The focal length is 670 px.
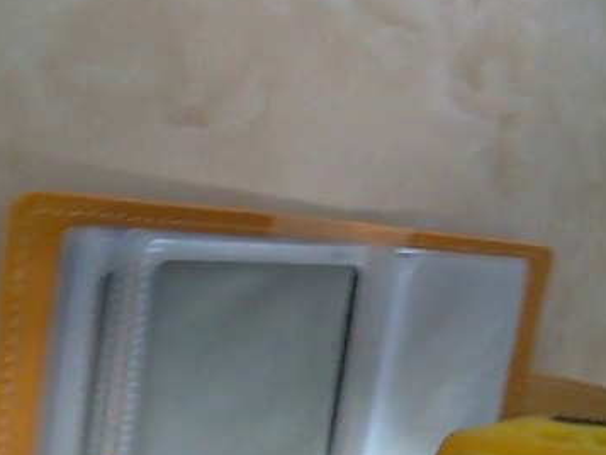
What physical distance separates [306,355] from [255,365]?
0.047ft

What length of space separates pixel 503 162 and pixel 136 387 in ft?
0.419

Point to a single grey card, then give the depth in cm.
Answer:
(253, 382), 14.1 cm

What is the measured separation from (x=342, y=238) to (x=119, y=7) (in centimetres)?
7.4

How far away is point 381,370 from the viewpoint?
16.9 centimetres

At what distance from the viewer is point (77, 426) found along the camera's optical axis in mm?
116

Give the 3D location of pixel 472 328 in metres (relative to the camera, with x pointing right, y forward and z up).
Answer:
(0.049, 0.201, -0.030)

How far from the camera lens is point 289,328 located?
14.5cm

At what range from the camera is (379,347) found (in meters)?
0.167

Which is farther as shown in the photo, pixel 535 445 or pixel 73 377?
pixel 535 445

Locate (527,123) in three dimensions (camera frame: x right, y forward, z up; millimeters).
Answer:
(65, 204, 30)

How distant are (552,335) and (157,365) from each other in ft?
0.504

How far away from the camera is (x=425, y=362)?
0.605 ft

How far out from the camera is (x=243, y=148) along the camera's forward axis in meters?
0.144

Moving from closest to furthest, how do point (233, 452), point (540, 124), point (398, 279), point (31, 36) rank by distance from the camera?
1. point (31, 36)
2. point (233, 452)
3. point (398, 279)
4. point (540, 124)

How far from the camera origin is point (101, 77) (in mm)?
122

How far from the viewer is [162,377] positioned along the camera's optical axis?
125 millimetres

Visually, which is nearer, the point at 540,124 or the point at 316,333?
the point at 316,333
